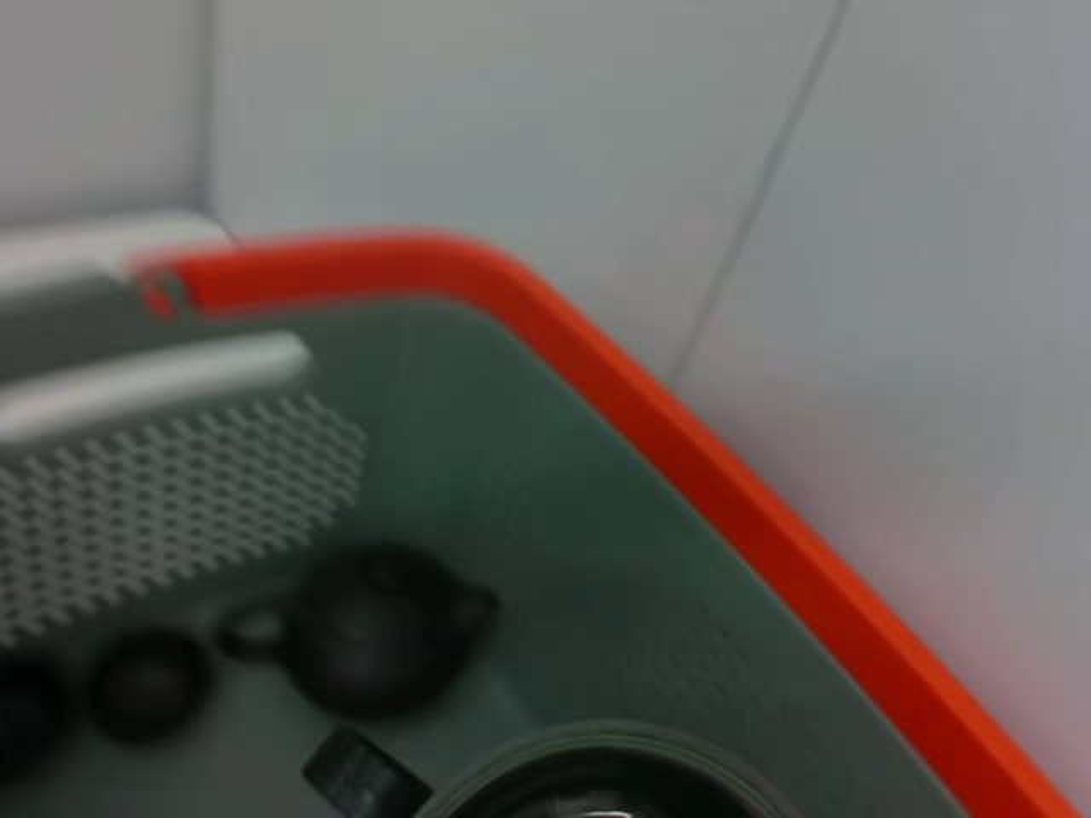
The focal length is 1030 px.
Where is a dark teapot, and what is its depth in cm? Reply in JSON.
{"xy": [380, 629], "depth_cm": 41.0}
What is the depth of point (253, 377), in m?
0.373
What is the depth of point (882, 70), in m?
0.317
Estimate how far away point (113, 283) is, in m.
0.314
